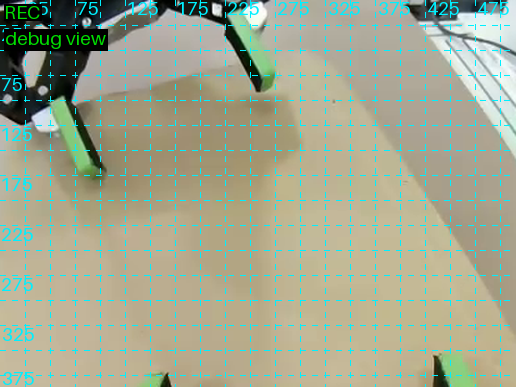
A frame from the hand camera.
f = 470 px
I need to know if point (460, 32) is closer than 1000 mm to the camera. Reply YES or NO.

YES

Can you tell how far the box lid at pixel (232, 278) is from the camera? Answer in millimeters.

167

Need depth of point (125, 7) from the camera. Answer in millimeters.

212

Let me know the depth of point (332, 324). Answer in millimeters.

151

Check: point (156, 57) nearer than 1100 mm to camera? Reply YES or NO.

YES

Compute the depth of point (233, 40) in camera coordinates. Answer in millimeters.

224

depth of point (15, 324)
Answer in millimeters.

160

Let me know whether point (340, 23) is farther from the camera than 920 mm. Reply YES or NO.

NO

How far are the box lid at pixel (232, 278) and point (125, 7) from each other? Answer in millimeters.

141

